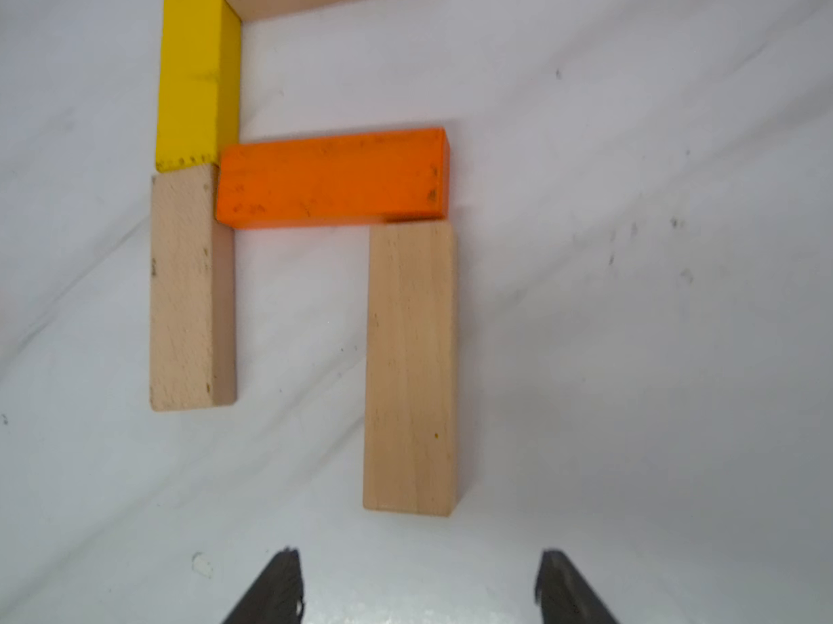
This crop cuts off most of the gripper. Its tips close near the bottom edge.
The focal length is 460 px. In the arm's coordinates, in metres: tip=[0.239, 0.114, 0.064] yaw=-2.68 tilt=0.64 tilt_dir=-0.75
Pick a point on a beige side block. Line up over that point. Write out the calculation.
Beige side block: at (411, 368)
Spot straight below the gripper: (461, 509)
Gap right in the image ≈ -0.014 m
Gap up in the image ≈ 0.044 m
Image right, in the arm's axes = (cos(yaw), sin(yaw)) = (cos(-2.68), sin(-2.68)) = (-0.895, -0.445)
Image up, in the arm's axes = (-sin(yaw), cos(yaw)) = (0.445, -0.895)
Move = gap right × image right + gap up × image up = -0.014 × (-0.895, -0.445) + 0.044 × (0.445, -0.895) = (0.032, -0.033) m
Goal = tip + move = (0.239, 0.114) + (0.032, -0.033) = (0.271, 0.081) m
Length of the move = √(0.032² + (-0.033)²) = 0.046 m
Lined up before moving (within 0.02 m)? 0.046 ≥ 0.02, so no
